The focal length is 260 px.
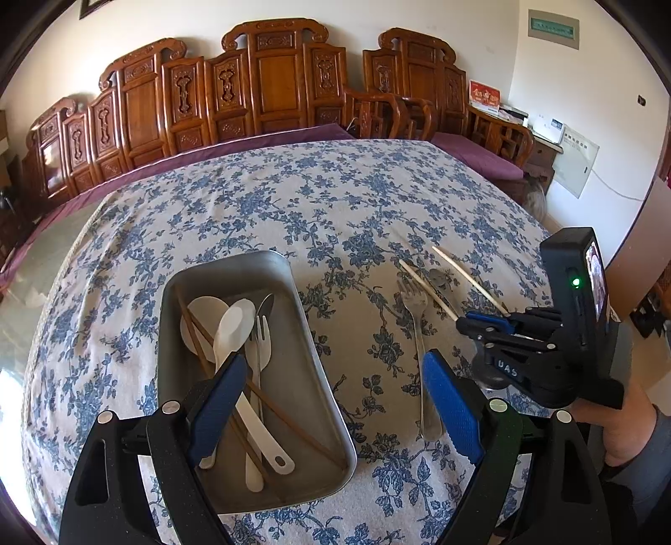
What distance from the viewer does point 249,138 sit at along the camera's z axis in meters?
1.024

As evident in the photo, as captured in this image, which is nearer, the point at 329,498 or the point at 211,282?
the point at 329,498

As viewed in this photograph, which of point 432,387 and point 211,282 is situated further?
point 211,282

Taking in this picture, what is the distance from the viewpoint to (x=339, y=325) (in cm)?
25.0

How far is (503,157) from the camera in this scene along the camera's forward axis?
108.0 cm

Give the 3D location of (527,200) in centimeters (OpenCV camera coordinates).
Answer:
(129.0, -56.8, 130.8)

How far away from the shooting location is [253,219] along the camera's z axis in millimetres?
359

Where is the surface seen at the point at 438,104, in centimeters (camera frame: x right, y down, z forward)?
(62.5, -109.0, 117.8)

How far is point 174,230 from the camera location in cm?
35.4

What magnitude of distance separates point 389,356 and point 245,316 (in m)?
0.135

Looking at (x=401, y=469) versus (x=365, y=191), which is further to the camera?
(x=365, y=191)

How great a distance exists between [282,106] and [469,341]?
4.208 ft

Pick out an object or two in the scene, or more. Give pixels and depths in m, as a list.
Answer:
- white plastic fork [262, 336]: 0.221 m
- rectangular grey metal tray [302, 377]: 0.211 m
- table [336, 201]: 0.395 m
- white plastic spoon [235, 323]: 0.204 m

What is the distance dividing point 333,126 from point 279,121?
268 mm

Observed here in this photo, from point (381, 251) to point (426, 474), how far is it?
25.9 cm

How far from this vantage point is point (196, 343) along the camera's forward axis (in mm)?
199

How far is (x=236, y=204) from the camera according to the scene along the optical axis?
15.69 inches

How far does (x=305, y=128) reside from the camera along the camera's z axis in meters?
1.118
